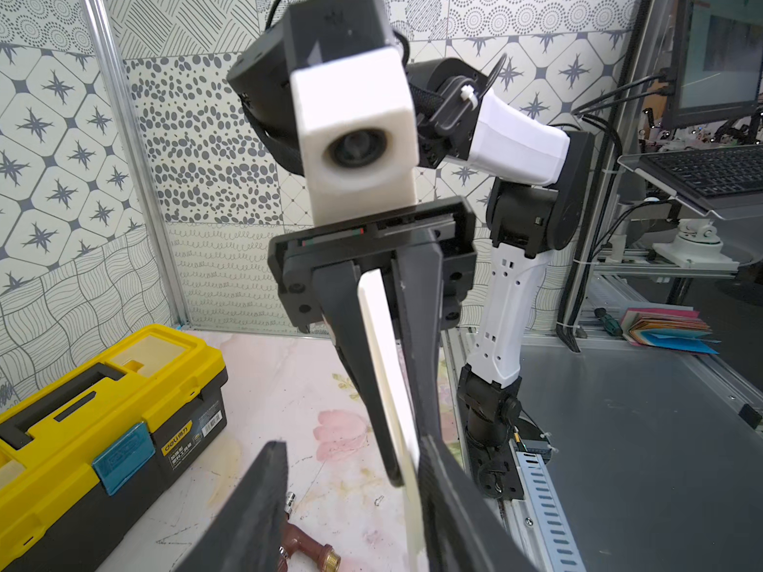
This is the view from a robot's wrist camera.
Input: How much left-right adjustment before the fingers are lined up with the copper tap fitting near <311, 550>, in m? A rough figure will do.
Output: 0.05 m left
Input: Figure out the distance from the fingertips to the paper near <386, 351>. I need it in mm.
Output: 36 mm
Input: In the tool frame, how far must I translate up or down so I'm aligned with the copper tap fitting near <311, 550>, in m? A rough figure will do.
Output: 0.41 m down
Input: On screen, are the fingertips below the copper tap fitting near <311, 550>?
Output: no
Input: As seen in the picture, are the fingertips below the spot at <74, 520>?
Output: no
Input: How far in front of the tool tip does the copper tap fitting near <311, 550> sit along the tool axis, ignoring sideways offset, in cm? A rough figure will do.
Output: 16 cm
